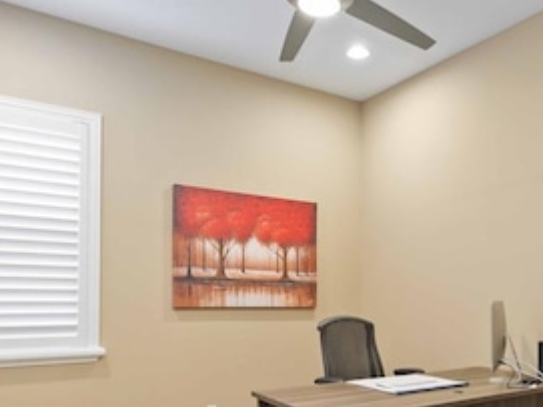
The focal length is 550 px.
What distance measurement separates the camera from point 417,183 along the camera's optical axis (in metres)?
4.25

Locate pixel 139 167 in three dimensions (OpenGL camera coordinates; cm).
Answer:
(-87, 21, -408)

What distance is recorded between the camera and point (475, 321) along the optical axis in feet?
11.7

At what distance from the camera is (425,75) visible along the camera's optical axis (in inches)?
169

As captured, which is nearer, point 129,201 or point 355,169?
point 129,201

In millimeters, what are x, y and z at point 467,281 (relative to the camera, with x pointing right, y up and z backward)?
(1399, -555, -3667)

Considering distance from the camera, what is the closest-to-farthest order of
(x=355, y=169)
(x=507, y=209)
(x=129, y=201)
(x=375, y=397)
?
(x=375, y=397)
(x=507, y=209)
(x=129, y=201)
(x=355, y=169)

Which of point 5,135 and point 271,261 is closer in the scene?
point 5,135

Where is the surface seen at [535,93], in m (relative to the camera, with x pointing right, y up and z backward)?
(1.65, 0.67, -3.31)

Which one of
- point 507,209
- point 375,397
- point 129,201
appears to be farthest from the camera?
point 129,201

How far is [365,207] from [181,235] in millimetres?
1678

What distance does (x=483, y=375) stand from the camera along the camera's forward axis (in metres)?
2.97

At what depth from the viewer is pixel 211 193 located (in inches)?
167

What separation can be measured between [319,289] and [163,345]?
4.53ft

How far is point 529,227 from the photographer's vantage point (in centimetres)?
323

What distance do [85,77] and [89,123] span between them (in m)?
0.30

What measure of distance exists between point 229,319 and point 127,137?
4.85ft

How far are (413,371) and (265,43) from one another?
96.4 inches

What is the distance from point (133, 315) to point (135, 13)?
76.5 inches

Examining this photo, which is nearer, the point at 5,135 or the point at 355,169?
the point at 5,135

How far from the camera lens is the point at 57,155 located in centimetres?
384

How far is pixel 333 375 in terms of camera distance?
126 inches

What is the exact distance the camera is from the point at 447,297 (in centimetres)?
384
